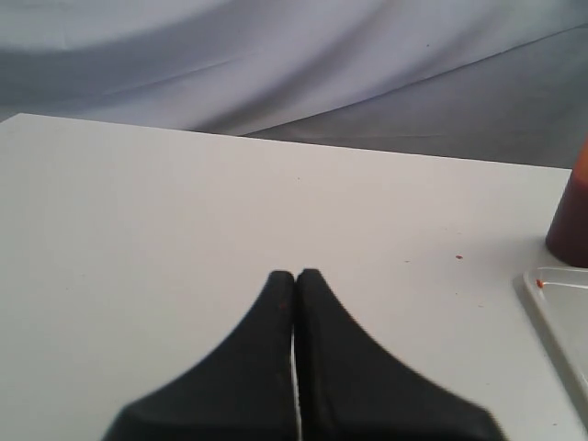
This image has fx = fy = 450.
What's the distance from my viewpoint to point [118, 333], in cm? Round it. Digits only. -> 35
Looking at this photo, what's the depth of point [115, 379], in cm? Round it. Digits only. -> 31
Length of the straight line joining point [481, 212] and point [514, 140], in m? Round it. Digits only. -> 0.64
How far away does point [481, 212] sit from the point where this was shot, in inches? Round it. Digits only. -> 21
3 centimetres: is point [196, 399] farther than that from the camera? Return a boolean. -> True
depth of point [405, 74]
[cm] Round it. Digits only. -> 100
